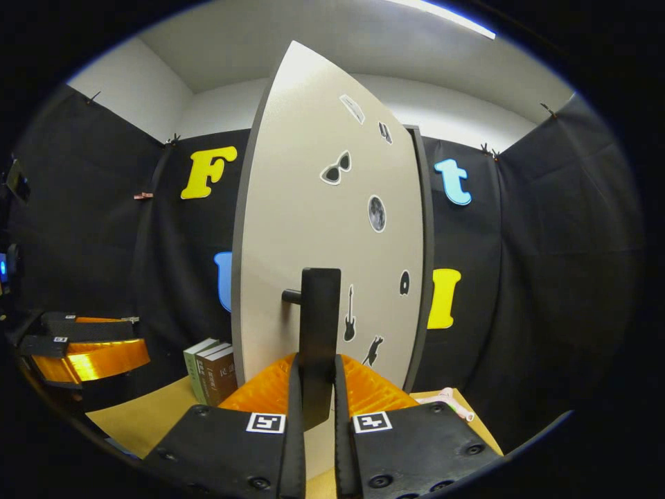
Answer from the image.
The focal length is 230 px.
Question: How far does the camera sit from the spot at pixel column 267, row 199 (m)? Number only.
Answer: 0.142

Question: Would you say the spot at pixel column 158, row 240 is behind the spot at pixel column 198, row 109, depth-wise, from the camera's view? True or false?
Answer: false

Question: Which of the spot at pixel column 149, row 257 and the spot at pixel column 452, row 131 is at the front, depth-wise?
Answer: spot at pixel column 149, row 257

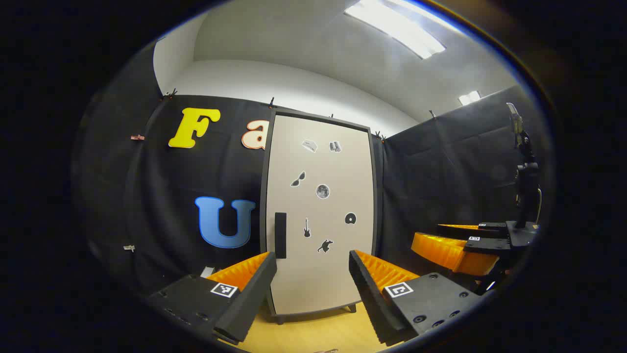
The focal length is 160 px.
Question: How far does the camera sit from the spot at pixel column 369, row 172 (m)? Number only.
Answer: 0.515

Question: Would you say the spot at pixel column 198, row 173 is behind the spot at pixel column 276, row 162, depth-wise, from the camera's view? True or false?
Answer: true

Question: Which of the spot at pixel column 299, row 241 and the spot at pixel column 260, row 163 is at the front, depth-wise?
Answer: spot at pixel column 299, row 241

